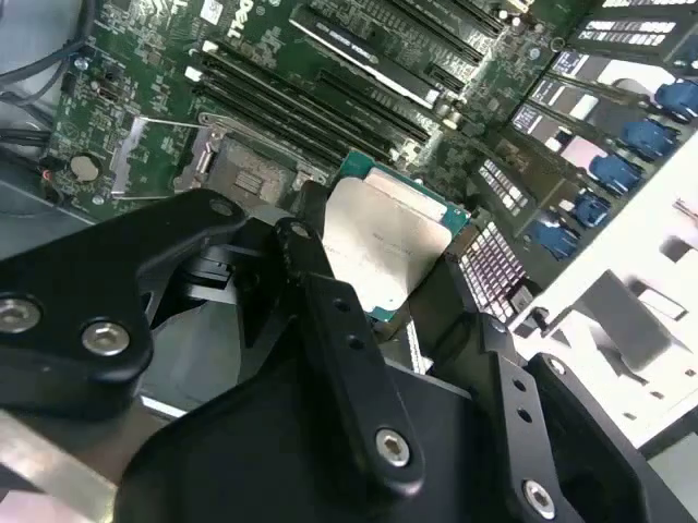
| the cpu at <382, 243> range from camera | 14.2 centimetres |
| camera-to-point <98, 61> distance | 29.5 centimetres |
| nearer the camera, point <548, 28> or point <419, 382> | point <419, 382> |
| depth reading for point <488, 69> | 29.5 centimetres |
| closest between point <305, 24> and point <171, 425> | point <171, 425> |
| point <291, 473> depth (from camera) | 6.0 centimetres |
